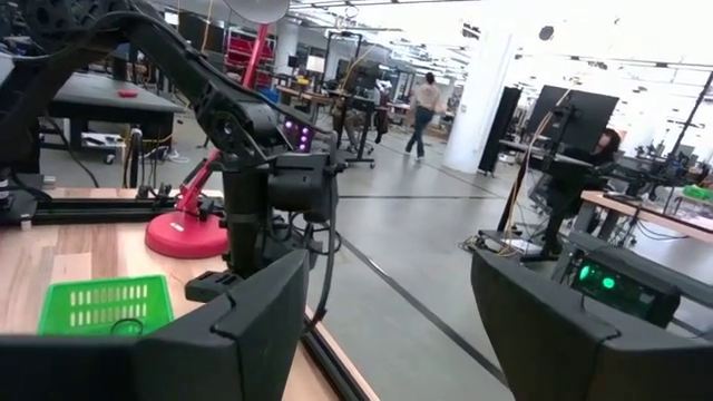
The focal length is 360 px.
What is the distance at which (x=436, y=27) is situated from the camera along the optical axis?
17.705 feet

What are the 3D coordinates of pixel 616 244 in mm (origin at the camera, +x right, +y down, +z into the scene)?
(1982, 319, 2742)

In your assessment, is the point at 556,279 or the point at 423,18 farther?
the point at 423,18

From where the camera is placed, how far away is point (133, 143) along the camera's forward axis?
55.12 inches

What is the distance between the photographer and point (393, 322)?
2.040 metres

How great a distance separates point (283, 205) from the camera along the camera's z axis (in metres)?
0.392

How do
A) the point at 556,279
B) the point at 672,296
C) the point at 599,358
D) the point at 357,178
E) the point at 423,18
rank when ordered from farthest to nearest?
the point at 423,18
the point at 357,178
the point at 556,279
the point at 672,296
the point at 599,358

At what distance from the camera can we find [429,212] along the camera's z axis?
410.3 cm

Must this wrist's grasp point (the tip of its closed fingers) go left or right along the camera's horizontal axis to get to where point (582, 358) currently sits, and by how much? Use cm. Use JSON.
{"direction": "right", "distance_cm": 2.8}

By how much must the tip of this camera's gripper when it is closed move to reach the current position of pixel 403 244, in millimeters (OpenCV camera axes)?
(392, 340, 3004)

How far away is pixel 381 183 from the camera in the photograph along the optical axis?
4.853m

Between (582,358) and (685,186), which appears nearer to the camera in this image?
(582,358)

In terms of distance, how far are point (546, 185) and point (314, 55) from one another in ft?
12.215

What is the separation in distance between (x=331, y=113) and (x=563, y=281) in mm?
3804

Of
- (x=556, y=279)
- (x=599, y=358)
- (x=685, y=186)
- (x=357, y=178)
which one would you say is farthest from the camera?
(x=357, y=178)

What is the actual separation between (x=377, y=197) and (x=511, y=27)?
328.5 centimetres

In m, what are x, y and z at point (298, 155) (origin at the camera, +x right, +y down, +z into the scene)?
(-0.064, -0.051, 0.393)

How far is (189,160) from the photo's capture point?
3678 mm

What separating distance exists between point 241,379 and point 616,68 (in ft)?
19.030

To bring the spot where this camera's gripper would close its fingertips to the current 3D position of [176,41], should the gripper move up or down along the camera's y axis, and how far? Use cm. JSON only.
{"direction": "up", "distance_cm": 20.2}

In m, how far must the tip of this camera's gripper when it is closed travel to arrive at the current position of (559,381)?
0.052

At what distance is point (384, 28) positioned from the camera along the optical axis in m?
5.425

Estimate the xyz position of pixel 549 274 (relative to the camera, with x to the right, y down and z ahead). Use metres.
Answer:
(1.604, 0.598, 2.997)

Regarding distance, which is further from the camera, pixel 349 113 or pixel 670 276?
pixel 349 113

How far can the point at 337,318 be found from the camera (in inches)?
77.29

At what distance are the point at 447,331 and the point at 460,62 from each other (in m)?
4.693

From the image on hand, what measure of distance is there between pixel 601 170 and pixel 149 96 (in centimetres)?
293.7
